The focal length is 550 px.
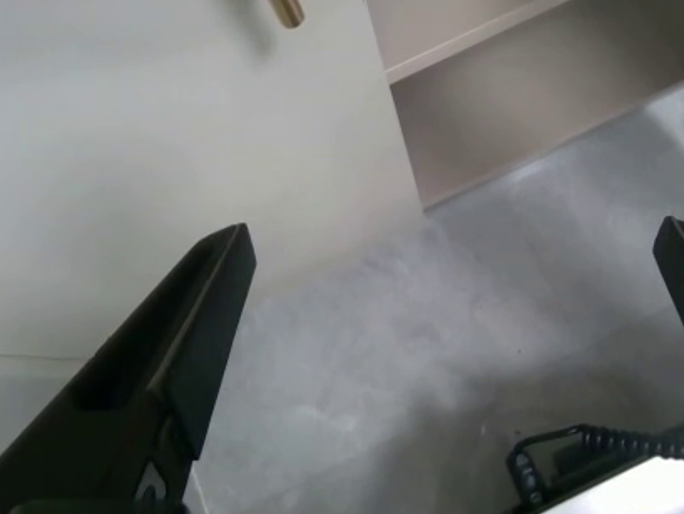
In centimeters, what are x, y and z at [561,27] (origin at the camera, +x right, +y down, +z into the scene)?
(24.6, -25.8, 58.7)

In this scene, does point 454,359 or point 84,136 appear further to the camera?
point 454,359

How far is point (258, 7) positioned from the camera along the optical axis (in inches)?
10.35

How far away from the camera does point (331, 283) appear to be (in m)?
0.74

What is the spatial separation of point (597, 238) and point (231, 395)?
532 mm

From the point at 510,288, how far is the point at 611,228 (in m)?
0.16

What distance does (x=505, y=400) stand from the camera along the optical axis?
26.49 inches

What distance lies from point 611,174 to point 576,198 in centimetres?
5.8

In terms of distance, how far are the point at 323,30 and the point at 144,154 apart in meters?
0.13

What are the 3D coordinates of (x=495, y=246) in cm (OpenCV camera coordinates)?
(20.7, -1.4, 71.4)

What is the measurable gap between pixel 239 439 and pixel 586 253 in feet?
1.70

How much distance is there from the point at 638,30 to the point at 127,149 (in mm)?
549

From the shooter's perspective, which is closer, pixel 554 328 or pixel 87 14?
pixel 87 14

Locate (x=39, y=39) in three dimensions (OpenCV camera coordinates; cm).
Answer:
(-12.0, -8.7, 23.6)

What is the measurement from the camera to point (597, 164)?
2.305 feet

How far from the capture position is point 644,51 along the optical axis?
22.45 inches

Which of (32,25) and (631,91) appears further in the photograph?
(631,91)

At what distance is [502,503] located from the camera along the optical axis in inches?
25.49

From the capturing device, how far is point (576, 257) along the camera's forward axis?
0.69 m

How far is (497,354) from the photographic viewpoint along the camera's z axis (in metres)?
0.69

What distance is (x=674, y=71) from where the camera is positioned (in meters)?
0.57
